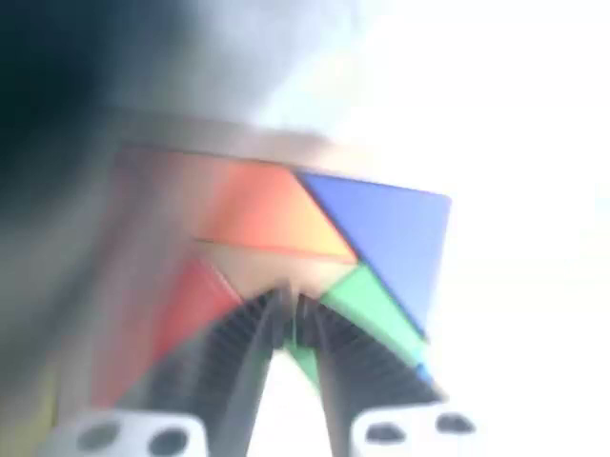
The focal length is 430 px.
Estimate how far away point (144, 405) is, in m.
0.080
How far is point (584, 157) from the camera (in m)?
0.138
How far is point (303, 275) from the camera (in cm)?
13.8
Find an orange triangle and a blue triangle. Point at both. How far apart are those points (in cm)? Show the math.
Orange triangle: pixel (249, 204), depth: about 14.0 cm
Blue triangle: pixel (395, 226), depth: about 13.8 cm
Offset across the image: about 4.7 cm
Depth offset = 14.0 - 13.8 = 0.2 cm
Straight-line distance = sqrt(offset across the image^2 + depth offset^2) = sqrt(4.7^2 + 0.2^2) = 4.7 cm
